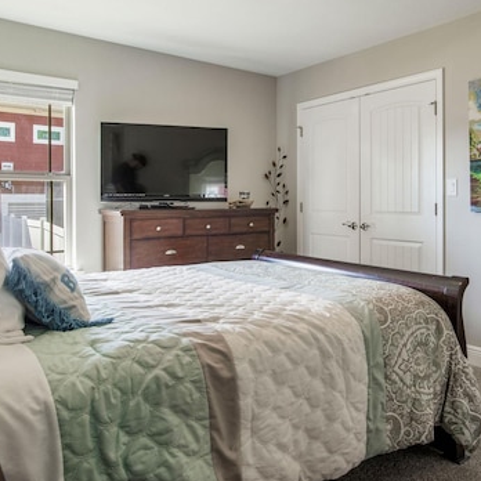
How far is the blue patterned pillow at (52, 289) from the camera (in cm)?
145.5
